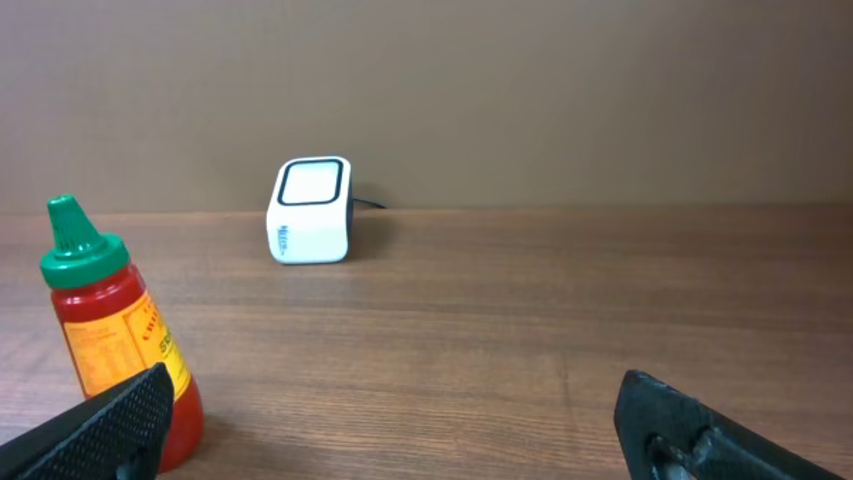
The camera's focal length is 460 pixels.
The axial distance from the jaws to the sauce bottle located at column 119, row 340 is 0.138 m.
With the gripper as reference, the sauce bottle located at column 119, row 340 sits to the left.
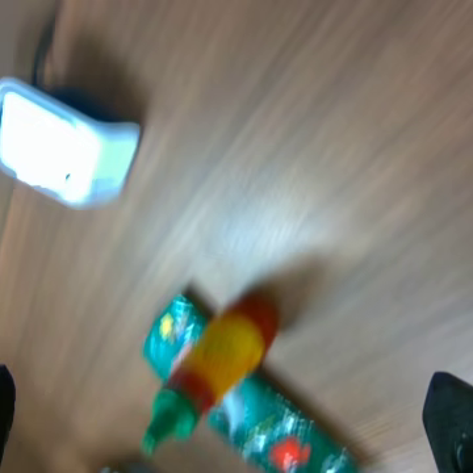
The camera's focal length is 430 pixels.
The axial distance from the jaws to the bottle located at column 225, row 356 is 0.216 m.
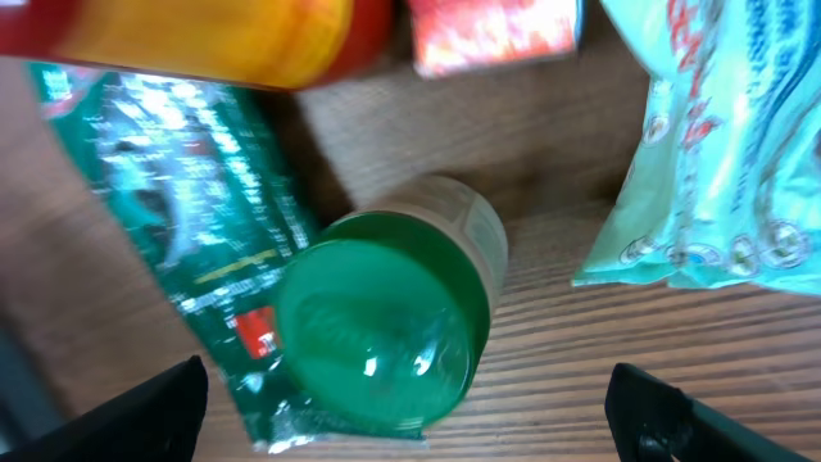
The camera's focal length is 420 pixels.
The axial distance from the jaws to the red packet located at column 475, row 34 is 0.080 m.
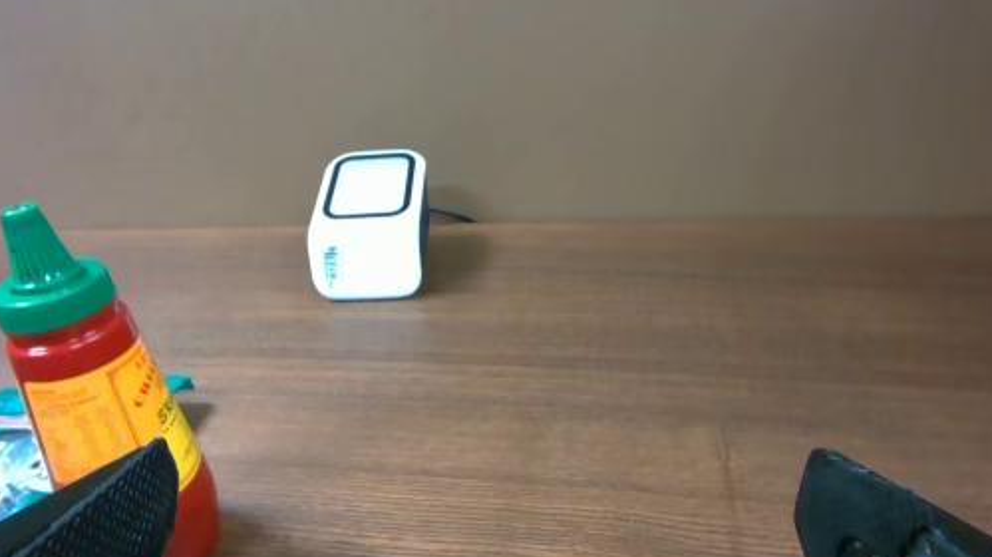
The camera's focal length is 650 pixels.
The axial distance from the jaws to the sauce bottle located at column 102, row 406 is 0.138 m.
